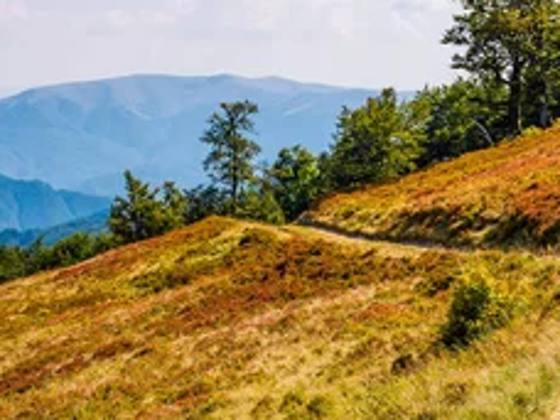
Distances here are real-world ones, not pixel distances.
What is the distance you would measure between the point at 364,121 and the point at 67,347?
49352 millimetres

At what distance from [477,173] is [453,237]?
45.4 ft

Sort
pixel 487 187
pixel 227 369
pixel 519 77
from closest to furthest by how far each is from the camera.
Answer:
pixel 227 369, pixel 487 187, pixel 519 77

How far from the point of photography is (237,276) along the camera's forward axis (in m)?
39.2

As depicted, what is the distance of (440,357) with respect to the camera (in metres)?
17.9

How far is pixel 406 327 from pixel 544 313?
16.9ft

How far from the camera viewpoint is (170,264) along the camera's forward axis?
46.7m

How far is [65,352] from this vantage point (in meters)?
33.5

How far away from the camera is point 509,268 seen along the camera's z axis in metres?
24.9

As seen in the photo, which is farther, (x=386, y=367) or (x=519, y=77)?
(x=519, y=77)

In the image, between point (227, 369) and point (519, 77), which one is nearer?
point (227, 369)

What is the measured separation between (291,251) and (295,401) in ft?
68.7

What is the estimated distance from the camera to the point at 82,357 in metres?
31.8

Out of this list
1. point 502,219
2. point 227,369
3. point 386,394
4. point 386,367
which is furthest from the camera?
point 502,219

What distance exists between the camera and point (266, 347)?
26398 millimetres

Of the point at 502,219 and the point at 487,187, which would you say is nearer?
the point at 502,219

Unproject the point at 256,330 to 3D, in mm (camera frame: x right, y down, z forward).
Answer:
(-854, 4433, 28975)

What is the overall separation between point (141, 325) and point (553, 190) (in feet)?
62.8

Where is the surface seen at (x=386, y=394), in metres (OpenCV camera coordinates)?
(2.16, 3.71, 15.85)

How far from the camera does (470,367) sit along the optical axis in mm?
15627

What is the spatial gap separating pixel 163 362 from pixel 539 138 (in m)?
36.9

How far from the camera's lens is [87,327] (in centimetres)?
3724

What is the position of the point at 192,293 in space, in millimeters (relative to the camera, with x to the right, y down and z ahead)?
(-4248, 4072, 38357)
